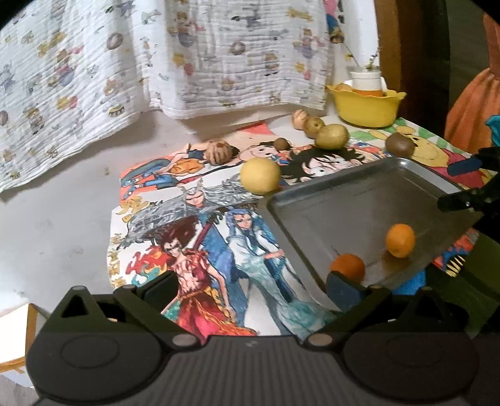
If the yellow bowl near [374, 111] stays put, does the steel tray near [344, 212] need a nudge closer to the camera or farther from the camera to meet it?
(A) farther
(B) closer
A

Judging by the photo, is the yellow bowl near [374, 111] more to the left or more to the right than the round yellow fruit near [261, 174]?
(A) left
(B) right
B

Benchmarked against the round yellow fruit near [261, 174], is the yellow bowl near [374, 111] farther or closer from the viewer's standpoint?
(A) closer
(B) farther
B

Does the round yellow fruit near [261, 174] appear to the left or to the right of the steel tray near [344, 212] in the frame?
(A) left
(B) right
A

Would you say the round yellow fruit near [261, 174] is wider than 10 cm?
(A) No
(B) Yes
A

The yellow bowl near [374, 111] is the goal: which vertical direction on screen gets the round yellow fruit near [261, 174] there?
(A) down
(B) up
B

In the frame, which way do you look from the steel tray near [344, 212] to find the yellow bowl near [374, 111]: down or up?
(A) up
(B) down
A

